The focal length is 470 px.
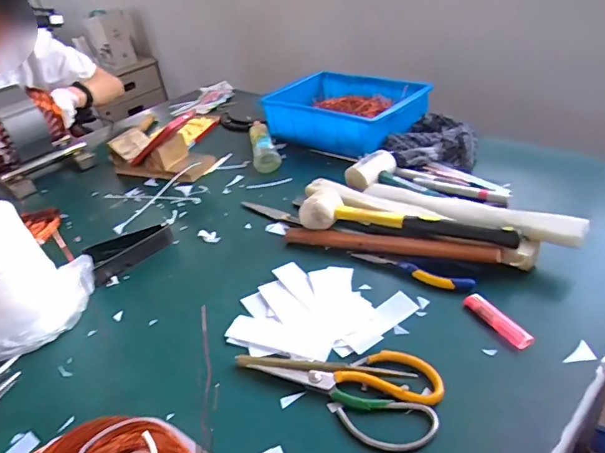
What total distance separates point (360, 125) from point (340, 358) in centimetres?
45.8

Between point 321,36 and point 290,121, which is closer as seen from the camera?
point 290,121

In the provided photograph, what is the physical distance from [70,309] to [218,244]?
21.9 cm

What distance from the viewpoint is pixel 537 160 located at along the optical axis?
0.877m

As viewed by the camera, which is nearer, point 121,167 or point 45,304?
point 45,304

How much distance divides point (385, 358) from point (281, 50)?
203.4 cm

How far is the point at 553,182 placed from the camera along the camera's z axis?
876 millimetres

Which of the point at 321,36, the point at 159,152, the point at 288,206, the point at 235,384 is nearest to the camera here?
the point at 235,384

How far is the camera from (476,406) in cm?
43.3

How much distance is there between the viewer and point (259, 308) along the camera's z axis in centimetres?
56.9

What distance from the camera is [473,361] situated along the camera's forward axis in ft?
1.575

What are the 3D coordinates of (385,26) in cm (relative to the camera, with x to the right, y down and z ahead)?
(31.5, -76.3, 179.6)

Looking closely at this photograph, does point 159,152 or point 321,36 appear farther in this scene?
point 321,36

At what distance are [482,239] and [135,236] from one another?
500 mm

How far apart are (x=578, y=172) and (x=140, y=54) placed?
8.179 ft

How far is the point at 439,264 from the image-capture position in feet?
1.937

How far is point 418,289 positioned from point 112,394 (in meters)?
0.367

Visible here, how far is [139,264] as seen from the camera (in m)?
0.681

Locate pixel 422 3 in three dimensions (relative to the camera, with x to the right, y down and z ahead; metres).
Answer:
(0.398, -0.744, 1.575)

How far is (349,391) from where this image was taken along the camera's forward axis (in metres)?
0.457

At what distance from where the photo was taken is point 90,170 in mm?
1024

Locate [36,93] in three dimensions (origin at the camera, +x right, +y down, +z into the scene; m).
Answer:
(-0.561, -0.280, 0.974)

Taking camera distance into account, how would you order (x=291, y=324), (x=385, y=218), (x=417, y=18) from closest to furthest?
(x=291, y=324)
(x=385, y=218)
(x=417, y=18)
